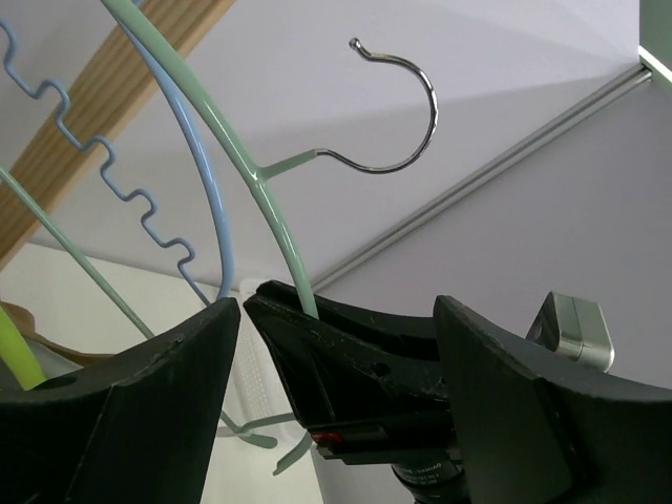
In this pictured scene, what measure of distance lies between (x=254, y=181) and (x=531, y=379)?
13.7 centimetres

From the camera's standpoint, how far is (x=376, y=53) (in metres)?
0.567

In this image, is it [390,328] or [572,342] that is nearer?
[572,342]

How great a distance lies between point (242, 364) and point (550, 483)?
2.754 feet

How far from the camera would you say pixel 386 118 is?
0.683m

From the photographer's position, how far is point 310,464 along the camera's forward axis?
2.868ft

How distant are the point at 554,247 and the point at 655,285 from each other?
176 mm

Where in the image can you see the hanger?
(275, 215)

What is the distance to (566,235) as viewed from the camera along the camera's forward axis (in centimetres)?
80.8

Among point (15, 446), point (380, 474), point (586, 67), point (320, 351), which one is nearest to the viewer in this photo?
point (15, 446)

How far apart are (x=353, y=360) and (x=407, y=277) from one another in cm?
78.9

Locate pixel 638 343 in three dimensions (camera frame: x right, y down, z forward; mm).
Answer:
(519, 162, 697)

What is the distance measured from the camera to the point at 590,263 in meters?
0.771

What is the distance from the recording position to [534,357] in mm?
87

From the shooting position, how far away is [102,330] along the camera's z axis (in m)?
0.662

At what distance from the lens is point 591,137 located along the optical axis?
0.823 metres

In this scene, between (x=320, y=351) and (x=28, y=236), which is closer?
(x=320, y=351)

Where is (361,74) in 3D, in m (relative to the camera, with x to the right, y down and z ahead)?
(0.031, -0.258, 0.590)
